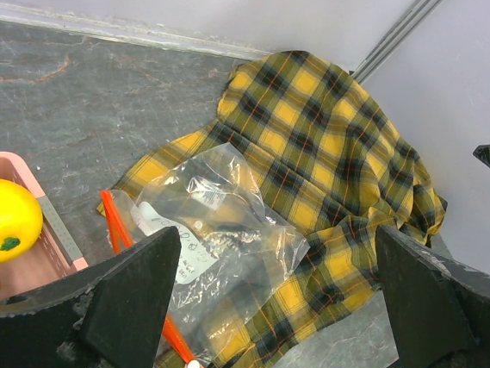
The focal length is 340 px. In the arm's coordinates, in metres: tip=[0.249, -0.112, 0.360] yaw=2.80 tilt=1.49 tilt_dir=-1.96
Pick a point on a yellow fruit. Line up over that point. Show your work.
Yellow fruit: at (15, 220)
Where the gripper would land: (136, 345)
Offset right in the picture ≈ -0.142 m
Offset up in the picture ≈ 0.079 m
Picture right, in the arm's axes = (cos(yaw), sin(yaw)) = (cos(2.80), sin(2.80)) = (-0.942, 0.335)
Picture up, in the arm's axes = (-sin(yaw), cos(yaw)) = (-0.335, -0.942)
Move = offset right × picture right + offset up × picture up = -0.142 × (-0.942, 0.335) + 0.079 × (-0.335, -0.942) = (0.107, -0.122) m
New position = tip + move = (0.249, -0.112) + (0.107, -0.122) = (0.356, -0.234) m
Distance to move = √(0.107² + (-0.122)²) = 0.162 m
Lined up to begin with (within 0.02 m)? 0.162 ≥ 0.02, so no
